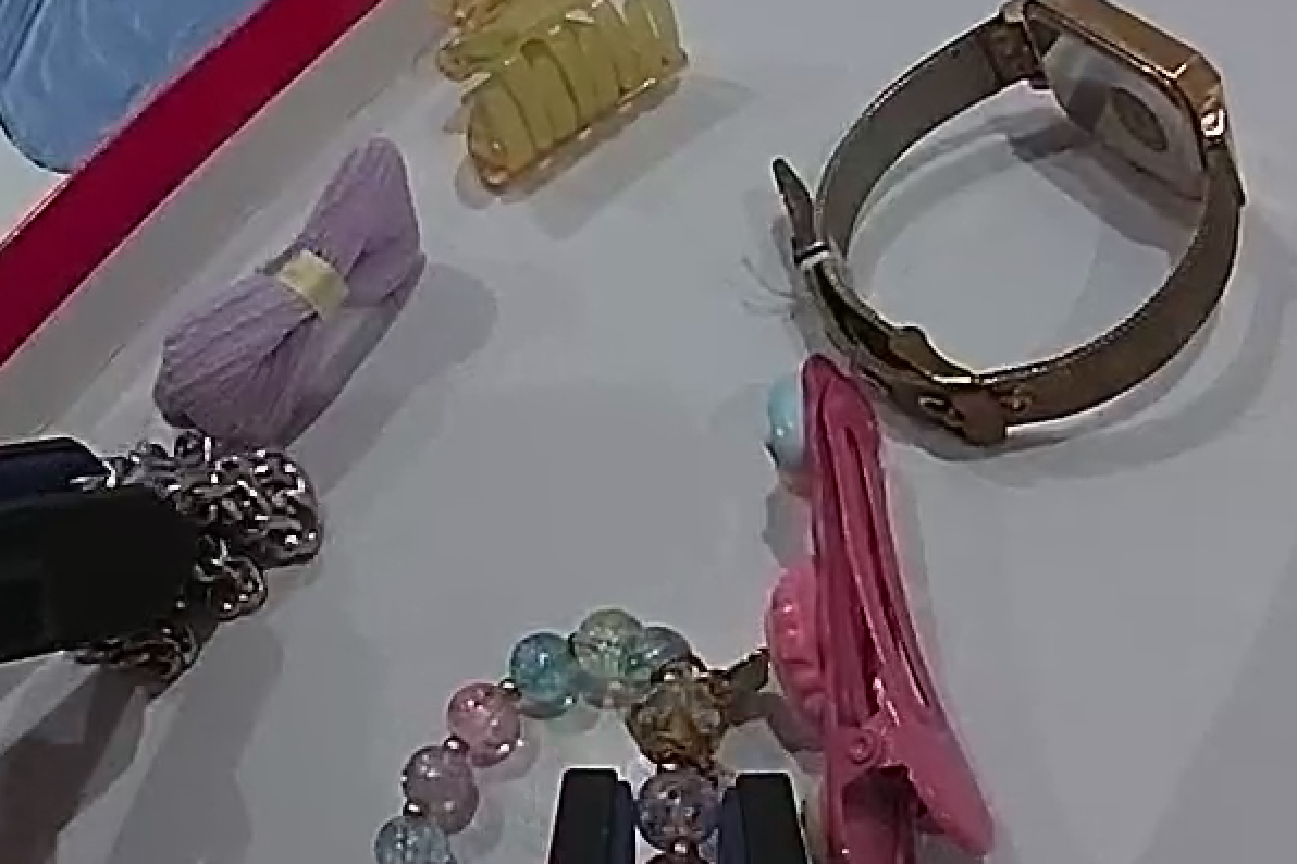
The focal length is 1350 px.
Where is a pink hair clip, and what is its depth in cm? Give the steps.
Pixel: (843, 636)
Edges: (772, 654), (912, 614)
Size in pixels = sqrt((912 - 772)^2 + (654 - 614)^2) = 146 px
Actual size ≈ 1.5 cm
Distance from the camera = focal length * actual size / size in pixels = 1350 * 1.5 / 146 = 13.9 cm
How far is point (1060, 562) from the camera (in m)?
0.145
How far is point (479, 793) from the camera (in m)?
0.148
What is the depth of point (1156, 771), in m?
0.128
